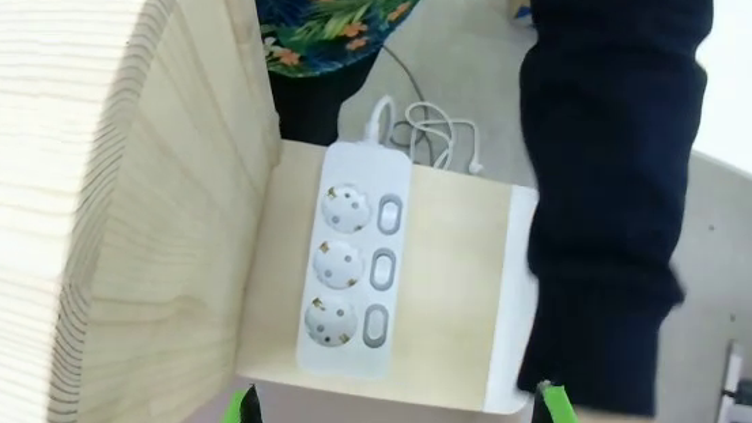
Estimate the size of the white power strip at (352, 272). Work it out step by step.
Real span ≈ 17.4 cm
Edge pixels: (340, 374), (368, 144)
Apparent span = √((368 - 340)² + (374 - 144)²) = 232 px
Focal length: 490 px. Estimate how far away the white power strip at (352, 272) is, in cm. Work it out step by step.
Distance = focal length · real span / apparent span = 490 · 17.4 / 232 = 36.8 cm
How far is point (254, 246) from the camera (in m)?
0.388
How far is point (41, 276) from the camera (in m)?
0.098
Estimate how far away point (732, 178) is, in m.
1.562
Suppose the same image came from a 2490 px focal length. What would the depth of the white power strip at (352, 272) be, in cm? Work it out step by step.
Distance = focal length · real span / apparent span = 2490 · 17.4 / 232 = 186.8 cm
